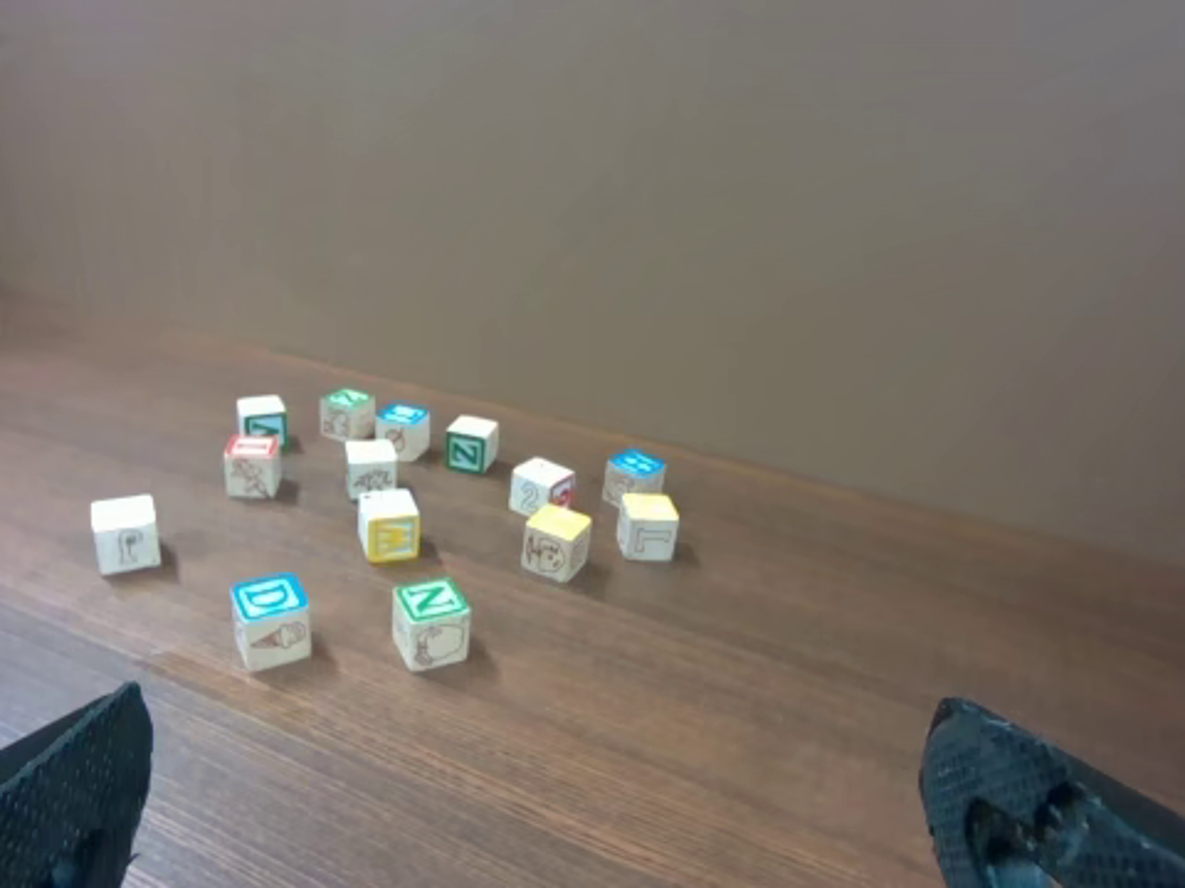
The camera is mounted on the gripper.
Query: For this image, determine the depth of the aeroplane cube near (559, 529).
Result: Depth: 45.6 cm.
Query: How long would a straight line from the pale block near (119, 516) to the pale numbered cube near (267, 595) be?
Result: Just about 11.5 cm.
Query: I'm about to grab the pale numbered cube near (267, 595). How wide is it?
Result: It measures about 3.2 cm.
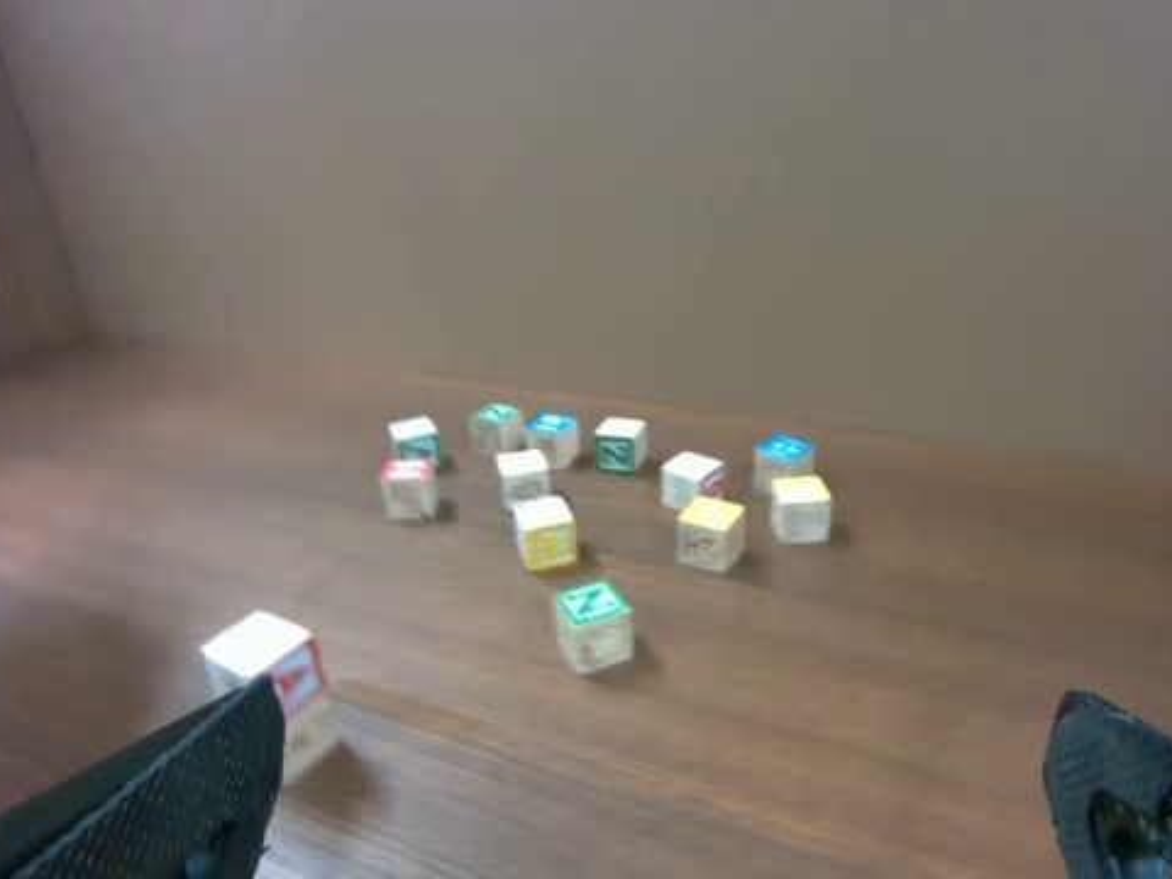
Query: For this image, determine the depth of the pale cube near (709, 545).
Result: Depth: 45.5 cm.
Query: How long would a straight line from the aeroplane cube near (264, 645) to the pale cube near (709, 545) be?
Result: Just about 23.3 cm.
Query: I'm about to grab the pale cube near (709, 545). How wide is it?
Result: It measures about 3.8 cm.
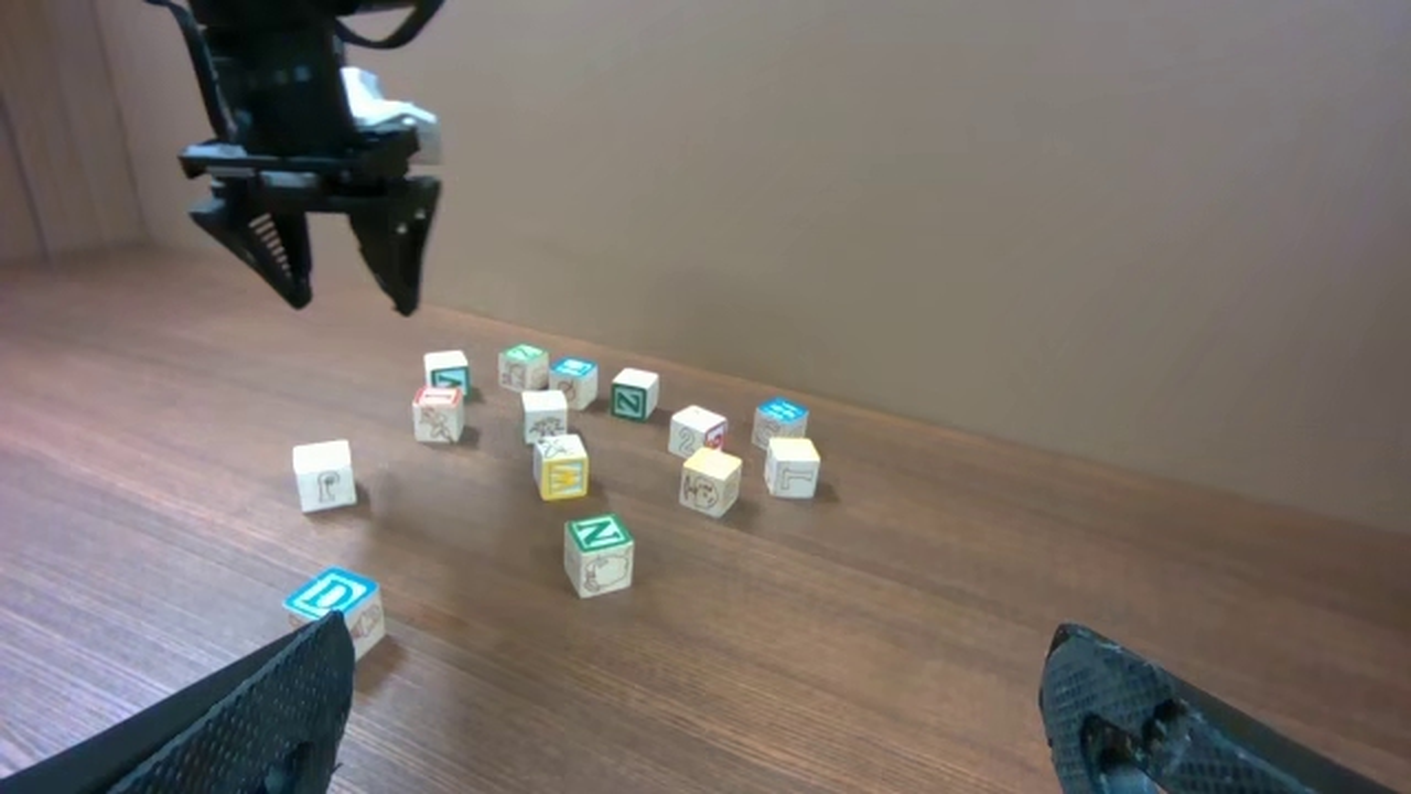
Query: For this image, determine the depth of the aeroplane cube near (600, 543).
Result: Depth: 37.3 cm.
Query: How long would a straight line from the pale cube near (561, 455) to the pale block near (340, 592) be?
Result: Just about 15.8 cm.
